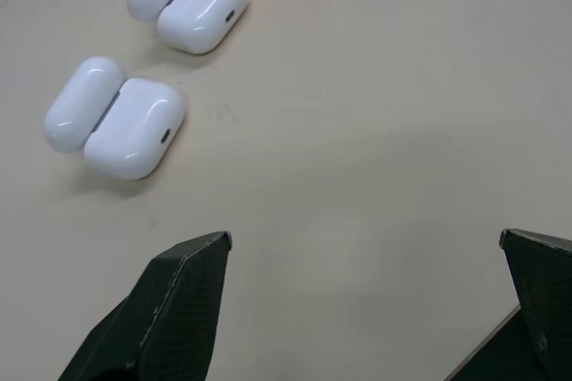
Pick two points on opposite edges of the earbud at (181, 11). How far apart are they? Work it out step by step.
Physical span ≈ 5.6 cm
Endpoints: (129, 11), (242, 11)
Span in the image = 242 - 129 = 113 px
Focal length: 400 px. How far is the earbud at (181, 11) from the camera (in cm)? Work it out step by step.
Depth = focal length · physical span / span in the image = 400 · 5.6 / 113 = 19.8 cm
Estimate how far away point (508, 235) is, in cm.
9.7
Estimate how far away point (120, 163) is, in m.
0.178
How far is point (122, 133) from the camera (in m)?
0.179
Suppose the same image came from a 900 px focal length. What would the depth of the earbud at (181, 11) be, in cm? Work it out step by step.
Depth = focal length · physical span / span in the image = 900 · 5.6 / 113 = 44.6 cm
